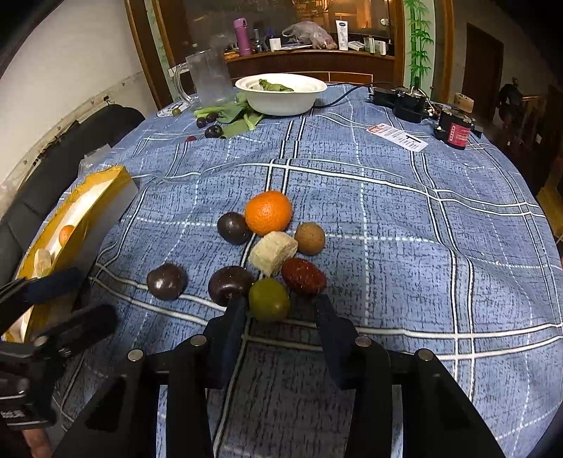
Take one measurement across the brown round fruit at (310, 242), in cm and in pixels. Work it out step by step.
Physical size: about 2.2 cm
Opposite edges: (310, 222), (310, 255)
Size in pixels = 255 - 222 = 33 px
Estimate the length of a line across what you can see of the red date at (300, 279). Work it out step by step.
Physical size: about 2.0 cm
Opposite edges: (292, 290), (313, 264)
Size in pixels = sqrt((313 - 292)^2 + (290 - 264)^2) = 33 px
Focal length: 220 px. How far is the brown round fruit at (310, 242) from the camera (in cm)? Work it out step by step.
Distance = focal length * physical size / size in pixels = 220 * 2.2 / 33 = 14.7 cm
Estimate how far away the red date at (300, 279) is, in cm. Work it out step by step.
Distance = focal length * physical size / size in pixels = 220 * 2.0 / 33 = 13.3 cm
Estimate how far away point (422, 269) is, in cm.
12.9
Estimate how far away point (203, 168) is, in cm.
23.9
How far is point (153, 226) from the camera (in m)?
0.191
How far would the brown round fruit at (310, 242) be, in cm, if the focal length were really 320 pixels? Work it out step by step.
Distance = focal length * physical size / size in pixels = 320 * 2.2 / 33 = 21.3 cm
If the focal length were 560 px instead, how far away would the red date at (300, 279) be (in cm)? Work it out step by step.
Distance = focal length * physical size / size in pixels = 560 * 2.0 / 33 = 33.9 cm
